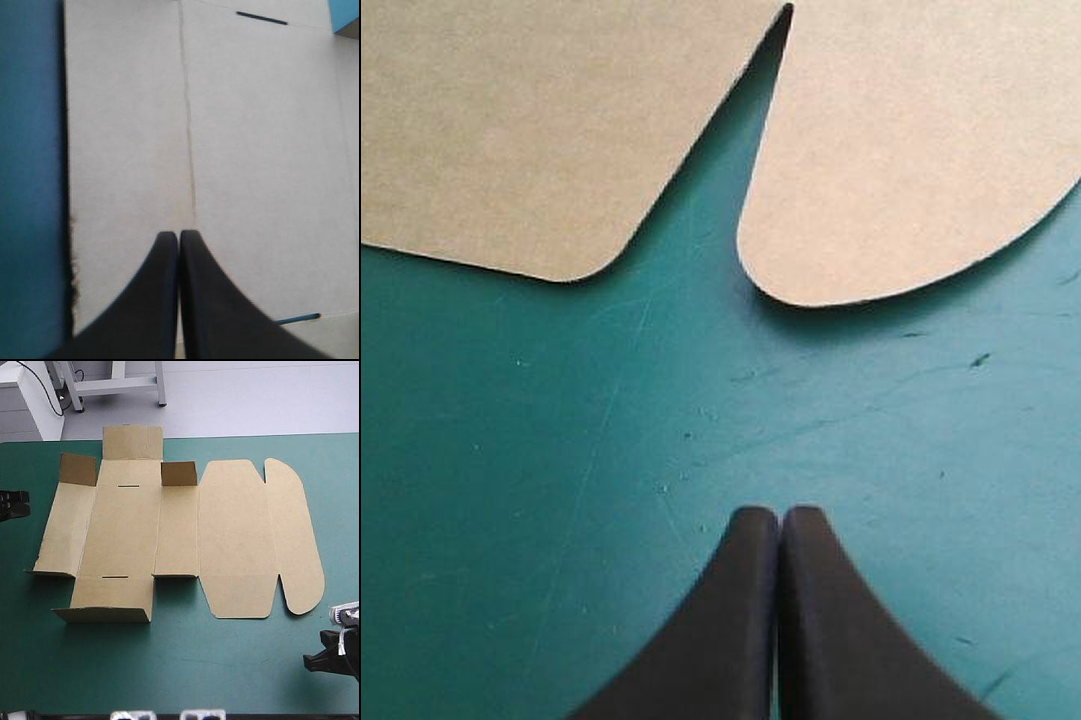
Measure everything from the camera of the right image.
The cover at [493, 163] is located 0.174 m from the end effector's fingertips.
